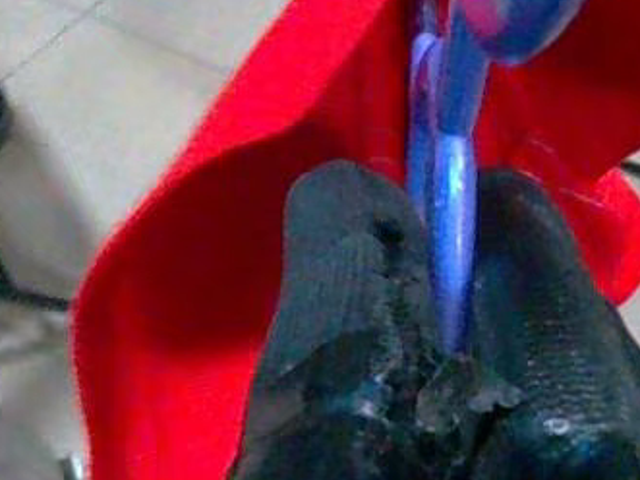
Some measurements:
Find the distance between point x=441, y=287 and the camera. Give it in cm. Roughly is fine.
Estimated at 7 cm.

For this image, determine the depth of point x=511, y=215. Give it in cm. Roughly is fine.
Looks like 8 cm.

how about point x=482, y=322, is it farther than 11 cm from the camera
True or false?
False

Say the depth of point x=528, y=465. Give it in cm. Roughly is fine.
6 cm or so.

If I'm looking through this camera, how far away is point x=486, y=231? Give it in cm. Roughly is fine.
Somewhere near 8 cm.

